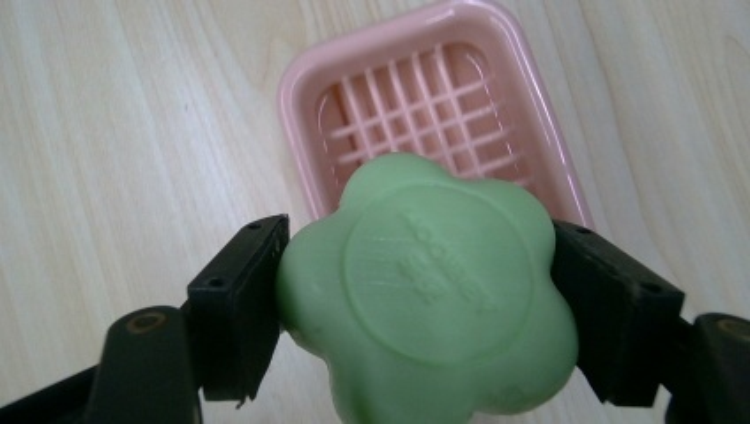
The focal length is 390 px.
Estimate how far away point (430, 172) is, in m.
0.078
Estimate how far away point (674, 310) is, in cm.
6.2
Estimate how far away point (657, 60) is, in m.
0.154
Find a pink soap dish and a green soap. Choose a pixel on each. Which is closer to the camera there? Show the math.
Pink soap dish: pixel (420, 85), depth ≈ 14.4 cm
Green soap: pixel (423, 302), depth ≈ 6.6 cm
Compare the depths: 6.6 < 14.4
Closer to the camera: green soap
